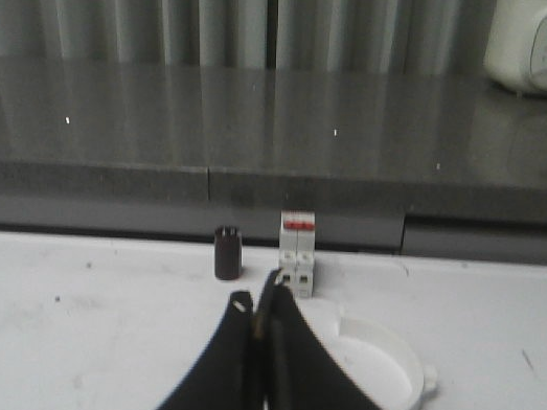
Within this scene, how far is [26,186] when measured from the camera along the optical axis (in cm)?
59.6

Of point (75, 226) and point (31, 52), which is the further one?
point (31, 52)

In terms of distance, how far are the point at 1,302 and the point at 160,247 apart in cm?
17.7

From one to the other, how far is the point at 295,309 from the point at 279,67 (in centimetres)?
109.1

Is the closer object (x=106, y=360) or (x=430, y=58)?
(x=106, y=360)

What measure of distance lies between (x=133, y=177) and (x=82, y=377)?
0.235m

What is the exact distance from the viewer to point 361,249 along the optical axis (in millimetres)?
625

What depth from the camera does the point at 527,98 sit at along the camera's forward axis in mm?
927

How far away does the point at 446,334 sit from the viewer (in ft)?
1.618

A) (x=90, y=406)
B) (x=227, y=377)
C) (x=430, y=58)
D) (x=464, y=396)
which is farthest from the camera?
(x=430, y=58)

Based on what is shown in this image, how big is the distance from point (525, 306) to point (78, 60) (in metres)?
1.010

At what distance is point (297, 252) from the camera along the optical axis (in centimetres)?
52.4

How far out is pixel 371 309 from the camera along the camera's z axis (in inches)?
20.53

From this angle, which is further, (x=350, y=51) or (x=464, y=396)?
(x=350, y=51)

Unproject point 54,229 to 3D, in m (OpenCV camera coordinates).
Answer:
(-0.271, 0.030, 0.632)

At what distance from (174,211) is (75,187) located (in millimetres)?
116

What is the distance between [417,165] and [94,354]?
402mm

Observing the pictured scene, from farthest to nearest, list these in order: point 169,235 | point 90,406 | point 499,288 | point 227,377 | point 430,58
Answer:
1. point 430,58
2. point 169,235
3. point 499,288
4. point 90,406
5. point 227,377

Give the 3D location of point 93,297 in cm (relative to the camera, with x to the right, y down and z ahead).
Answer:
(-18.1, 9.3, 51.6)

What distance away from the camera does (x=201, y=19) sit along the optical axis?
1.106m

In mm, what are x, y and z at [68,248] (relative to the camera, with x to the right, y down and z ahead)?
(-240, 51, 599)

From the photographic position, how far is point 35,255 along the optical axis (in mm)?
582

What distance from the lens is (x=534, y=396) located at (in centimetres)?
42.9
